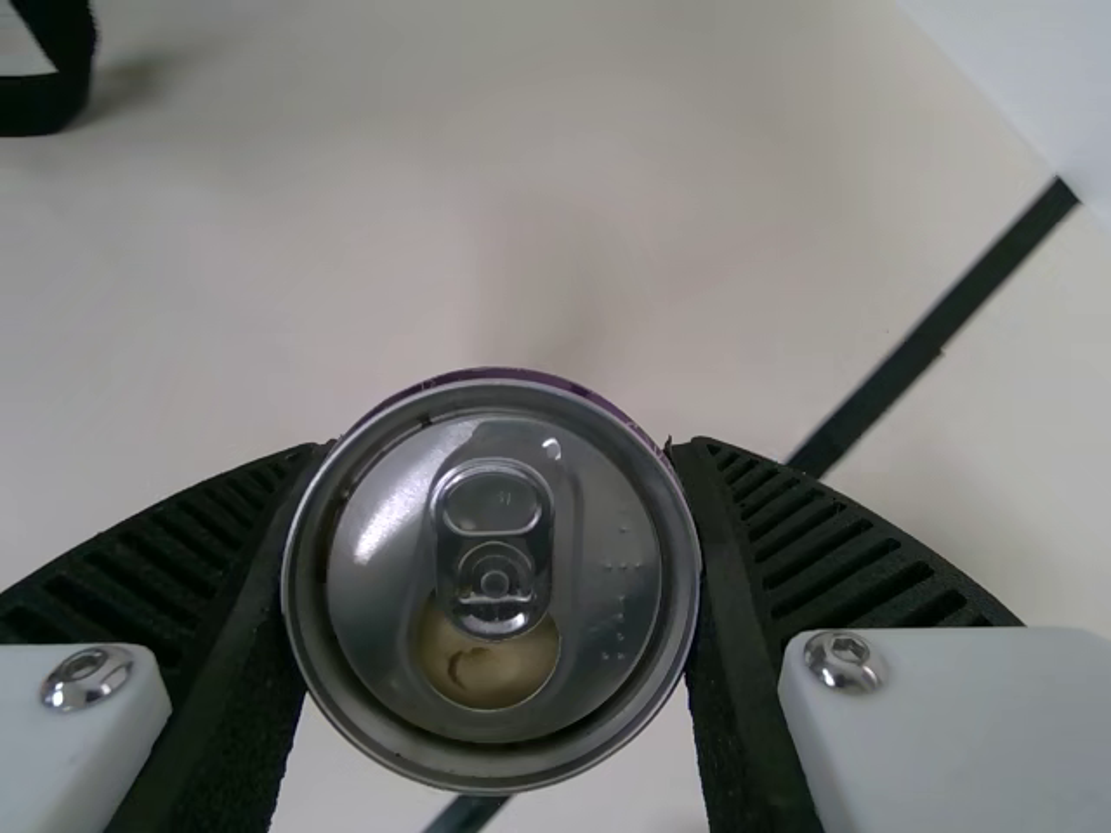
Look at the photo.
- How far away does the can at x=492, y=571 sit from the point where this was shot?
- 0.084 m
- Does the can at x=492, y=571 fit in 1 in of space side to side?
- no
